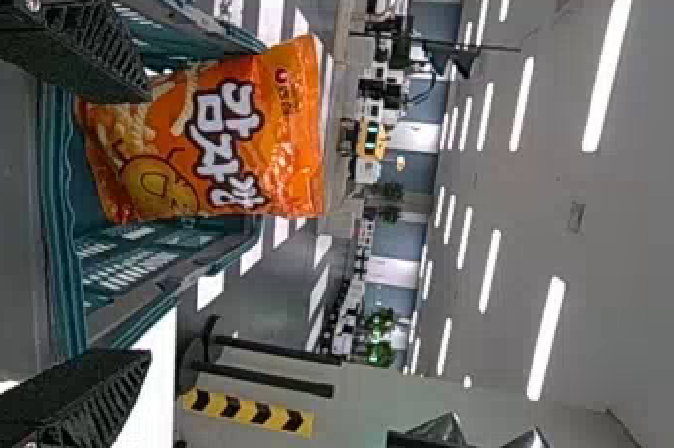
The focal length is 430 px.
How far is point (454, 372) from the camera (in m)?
7.406
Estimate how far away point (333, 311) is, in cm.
1020.4
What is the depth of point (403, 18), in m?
8.118
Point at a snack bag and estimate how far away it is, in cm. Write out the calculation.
Position in the image: (211, 152)
Edge pixels: (97, 182), (318, 124)
Span in pixels = sqrt((318 - 97)**2 + (182 - 124)**2) = 228 px
Physical span ~ 22.1 cm
Depth = focal length * physical span / span in pixels = 430 * 22.1 / 228 = 41.7 cm
